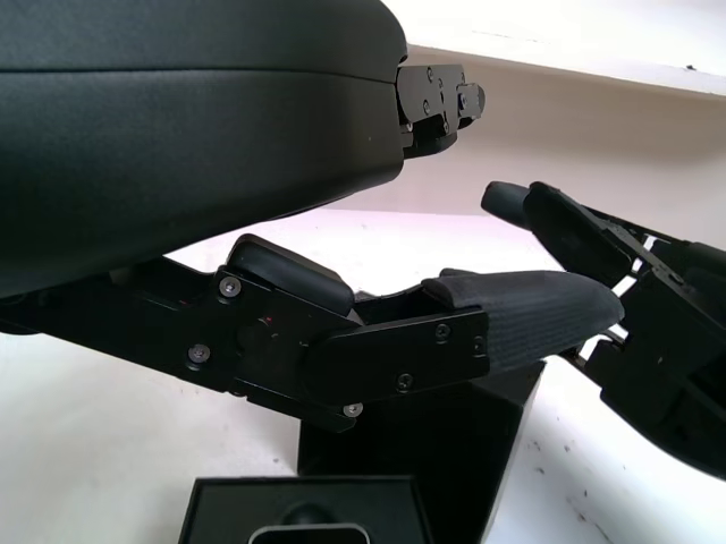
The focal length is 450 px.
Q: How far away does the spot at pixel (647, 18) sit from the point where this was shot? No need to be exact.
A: 48 centimetres
